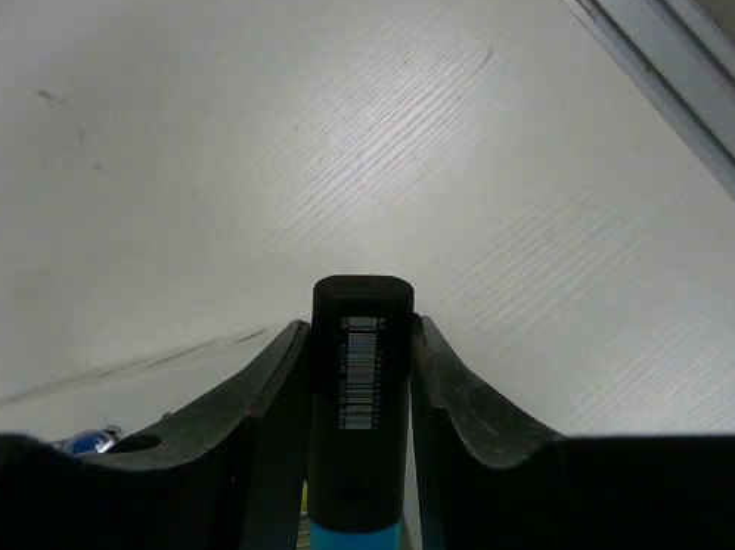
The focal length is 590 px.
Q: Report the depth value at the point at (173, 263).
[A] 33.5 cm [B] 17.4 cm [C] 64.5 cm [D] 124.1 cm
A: [A]
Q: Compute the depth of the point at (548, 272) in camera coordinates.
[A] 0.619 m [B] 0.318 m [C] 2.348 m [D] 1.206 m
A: [B]
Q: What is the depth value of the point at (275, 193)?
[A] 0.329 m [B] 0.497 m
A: [A]
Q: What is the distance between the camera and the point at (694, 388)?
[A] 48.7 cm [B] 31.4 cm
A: [B]
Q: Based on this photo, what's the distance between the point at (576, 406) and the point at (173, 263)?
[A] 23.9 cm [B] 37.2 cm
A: [A]
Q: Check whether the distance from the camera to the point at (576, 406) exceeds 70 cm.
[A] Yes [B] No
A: [B]
